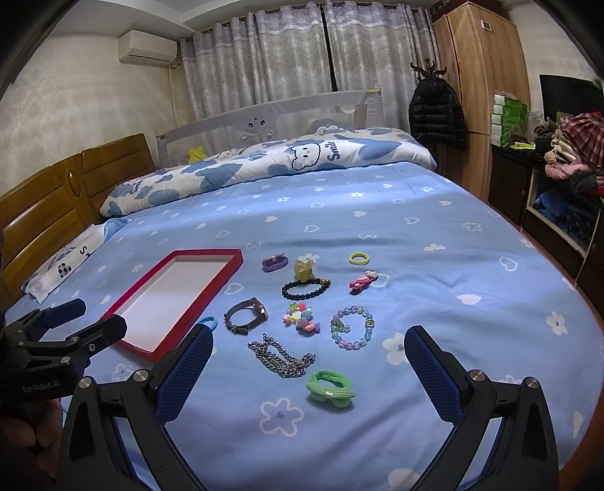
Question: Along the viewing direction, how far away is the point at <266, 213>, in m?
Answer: Approx. 0.695 m

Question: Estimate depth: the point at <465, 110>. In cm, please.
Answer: Approx. 139.0 cm

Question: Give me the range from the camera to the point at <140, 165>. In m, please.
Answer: Approx. 1.485 m

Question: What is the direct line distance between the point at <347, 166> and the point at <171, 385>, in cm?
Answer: Approx. 116.3 cm

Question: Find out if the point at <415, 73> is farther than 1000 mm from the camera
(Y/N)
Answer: Y

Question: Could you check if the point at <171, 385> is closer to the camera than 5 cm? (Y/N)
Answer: N

